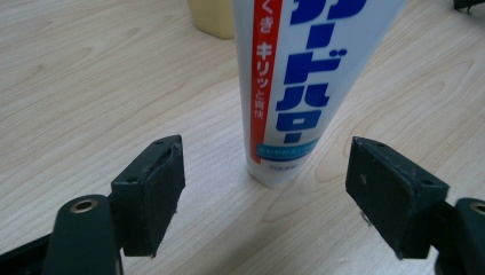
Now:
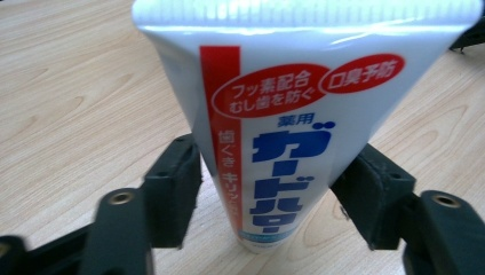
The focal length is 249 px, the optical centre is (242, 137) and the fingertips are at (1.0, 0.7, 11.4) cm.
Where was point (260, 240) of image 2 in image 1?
[279, 156]
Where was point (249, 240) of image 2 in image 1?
[267, 158]
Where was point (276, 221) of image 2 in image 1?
[300, 123]
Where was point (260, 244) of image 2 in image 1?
[277, 164]
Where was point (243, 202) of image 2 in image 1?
[271, 91]
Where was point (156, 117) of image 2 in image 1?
[165, 66]
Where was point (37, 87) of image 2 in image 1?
[41, 38]
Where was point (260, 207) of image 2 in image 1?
[287, 100]
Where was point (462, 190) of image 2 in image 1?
[468, 135]
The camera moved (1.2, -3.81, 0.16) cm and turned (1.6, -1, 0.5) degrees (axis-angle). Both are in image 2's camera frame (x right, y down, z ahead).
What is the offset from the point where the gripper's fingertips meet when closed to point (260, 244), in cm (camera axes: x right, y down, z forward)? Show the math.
In image 1: (277, 164)
Lens distortion: small
With the camera's turn undone = (277, 164) rotated by (-1.6, 1, -0.5) degrees = (282, 171)
Shift in y = 171 − 244 = -73 px
Pixels from centre = 171 − 137 = 34 px
Depth = (focal length × move down − pixels from centre × move ahead) / shift = (249 × (-3.81) − 34 × 0.16) / (-73) = (-948.69 − 5.44) / (-73) = -954.13 / (-73) = 13.1 cm
Right of the camera = (x − centre x) × depth / focal length = (260 − 242) × 13.1 / 249 = 0.9 cm
Down from the camera = (y − centre y) × depth / focal length = (244 − 137) × 13.1 / 249 = 5.6 cm
Offset = (right, down, depth) − fingertips = (0.9, 5.6, 13.1) − (1.0, 0.7, 11.4) = (-0.1, 4.9, 1.7) cm
Between the fingers? no
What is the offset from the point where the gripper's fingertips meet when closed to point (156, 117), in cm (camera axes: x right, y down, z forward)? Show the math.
In image 1: (165, 66)
Lens distortion: small
With the camera's turn undone = (165, 66) rotated by (-1.6, 1, -0.5) degrees = (170, 74)
Shift in y = 74 − 117 = -43 px
Pixels from centre = 74 − 137 = -63 px
Depth = (focal length × move down − pixels from centre × move ahead) / shift = (249 × (-3.81) − (-63) × 0.16) / (-43) = (-948.69 − (-10.08)) / (-43) = -938.61 / (-43) = 21.8 cm
Right of the camera = (x − centre x) × depth / focal length = (156 − 242) × 21.8 / 249 = -7.5 cm
Down from the camera = (y − centre y) × depth / focal length = (117 − 137) × 21.8 / 249 = -1.8 cm
Offset = (right, down, depth) − fingertips = (-7.5, -1.8, 21.8) − (1.0, 0.7, 11.4) = (-8.5, -2.5, 10.4) cm
Between the fingers? no
